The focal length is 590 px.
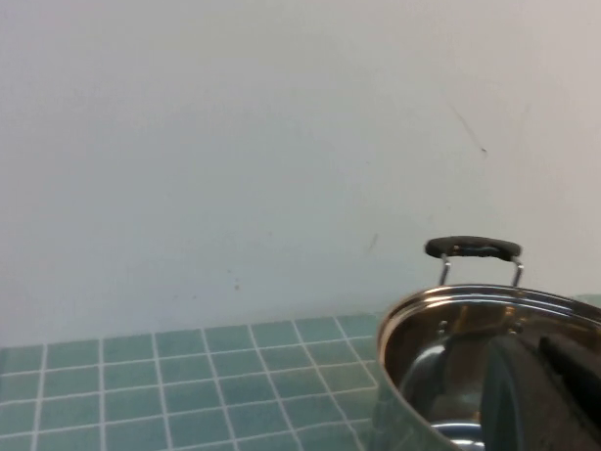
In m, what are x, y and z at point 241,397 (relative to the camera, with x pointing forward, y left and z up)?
(0.541, 0.054, -0.158)

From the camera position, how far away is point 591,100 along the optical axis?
67.7cm

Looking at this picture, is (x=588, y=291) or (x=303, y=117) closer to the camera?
(x=303, y=117)

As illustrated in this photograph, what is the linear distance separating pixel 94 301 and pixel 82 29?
0.256 m

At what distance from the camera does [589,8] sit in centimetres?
62.5

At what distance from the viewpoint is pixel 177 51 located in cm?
51.9

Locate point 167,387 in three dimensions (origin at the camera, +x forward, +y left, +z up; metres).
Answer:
(0.545, 0.122, -0.150)

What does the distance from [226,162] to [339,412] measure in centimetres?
25.7

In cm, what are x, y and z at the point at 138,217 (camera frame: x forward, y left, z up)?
(56.7, 15.5, 0.7)

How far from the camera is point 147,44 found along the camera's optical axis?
510 millimetres

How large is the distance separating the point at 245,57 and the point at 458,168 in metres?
0.273

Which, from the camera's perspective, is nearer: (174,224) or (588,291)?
(174,224)

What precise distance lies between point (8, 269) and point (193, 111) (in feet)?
0.733

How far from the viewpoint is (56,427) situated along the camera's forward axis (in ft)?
1.593

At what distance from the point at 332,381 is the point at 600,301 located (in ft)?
1.421

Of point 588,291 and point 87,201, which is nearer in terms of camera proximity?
point 87,201

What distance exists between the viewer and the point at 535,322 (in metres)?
0.476

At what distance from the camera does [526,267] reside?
2.487 feet

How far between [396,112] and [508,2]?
15.2 centimetres

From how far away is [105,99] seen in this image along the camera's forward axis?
51.6 cm

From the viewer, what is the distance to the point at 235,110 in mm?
555
